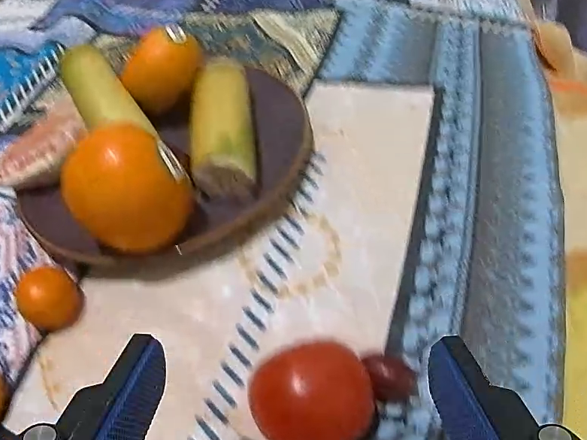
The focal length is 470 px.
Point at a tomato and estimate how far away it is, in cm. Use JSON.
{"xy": [312, 399], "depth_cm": 15.8}
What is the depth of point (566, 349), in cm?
19.0
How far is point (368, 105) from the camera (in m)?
0.308
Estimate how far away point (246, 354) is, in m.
0.208
